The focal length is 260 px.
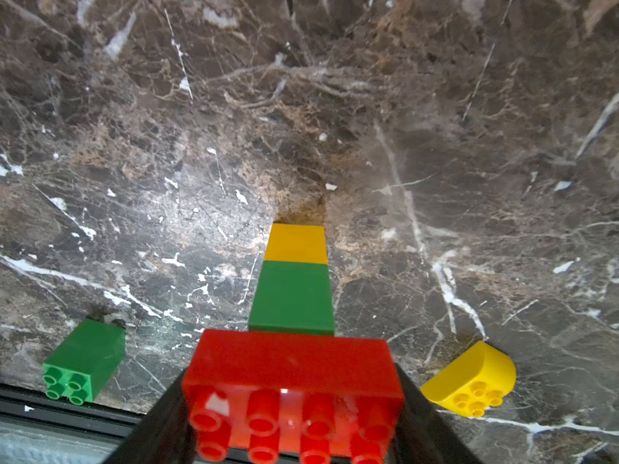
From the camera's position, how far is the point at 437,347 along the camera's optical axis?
208mm

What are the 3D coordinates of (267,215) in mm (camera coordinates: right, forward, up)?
(-26, 157, 9)

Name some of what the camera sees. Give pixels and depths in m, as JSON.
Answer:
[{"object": "small green brick", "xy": [83, 360], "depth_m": 0.170}, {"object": "dark marble table", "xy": [443, 121], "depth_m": 0.136}, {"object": "red brick", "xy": [293, 374], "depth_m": 0.076}, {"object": "yellow brick", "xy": [296, 243], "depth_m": 0.139}]

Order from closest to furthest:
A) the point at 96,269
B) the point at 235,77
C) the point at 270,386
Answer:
the point at 270,386
the point at 235,77
the point at 96,269

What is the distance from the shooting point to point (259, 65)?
0.405 feet

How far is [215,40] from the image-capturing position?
118 mm

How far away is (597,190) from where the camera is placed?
0.503ft

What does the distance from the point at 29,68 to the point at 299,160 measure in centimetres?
14.3

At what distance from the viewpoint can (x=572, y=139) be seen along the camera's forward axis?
142mm

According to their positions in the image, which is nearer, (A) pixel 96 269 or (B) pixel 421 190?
(B) pixel 421 190

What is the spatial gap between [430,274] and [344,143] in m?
0.10

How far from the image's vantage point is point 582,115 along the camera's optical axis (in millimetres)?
136

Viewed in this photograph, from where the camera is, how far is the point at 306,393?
7.2 centimetres

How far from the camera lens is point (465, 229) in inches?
6.41

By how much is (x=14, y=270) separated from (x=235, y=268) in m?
0.17

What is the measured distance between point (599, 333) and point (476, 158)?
16.7 cm

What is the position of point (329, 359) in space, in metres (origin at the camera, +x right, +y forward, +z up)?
(0.006, 0.081, -0.037)

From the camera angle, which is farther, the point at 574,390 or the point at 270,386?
the point at 574,390
